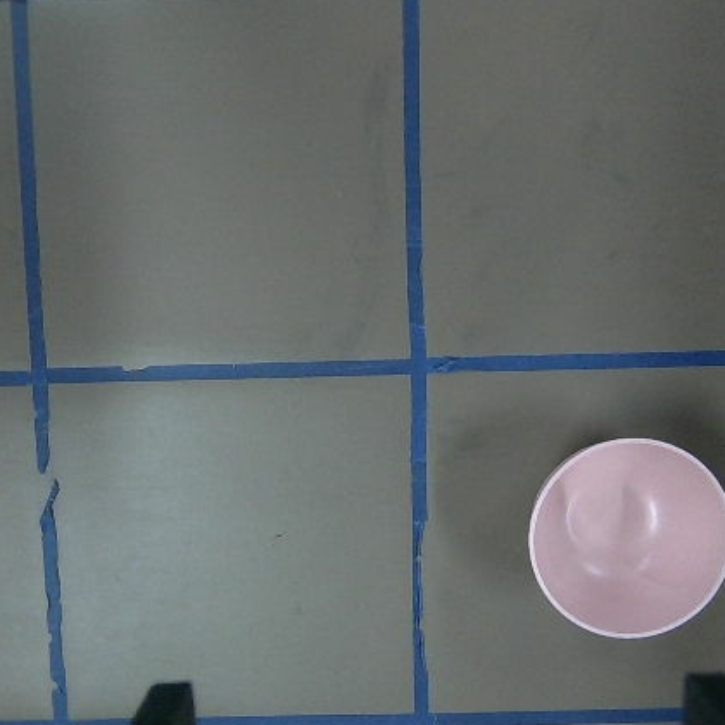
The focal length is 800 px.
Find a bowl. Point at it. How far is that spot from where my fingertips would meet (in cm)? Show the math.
Where the fingertips would meet: pixel (434, 696), depth ≈ 16.0 cm
Bowl: pixel (630, 530), depth ≈ 52.5 cm
Ahead = object depth − fingertip depth = 52.5 − 16.0 = 36.5 cm
Right of the fingertips ≈ 15.6 cm
Down from the fingertips ≈ 2.3 cm
Total distance = √(ahead² + right² + down²) = √(36.5² + 15.6² + 2.3²) = 39.8 cm
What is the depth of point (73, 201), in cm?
50.4
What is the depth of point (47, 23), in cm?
49.0
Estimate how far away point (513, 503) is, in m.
0.529
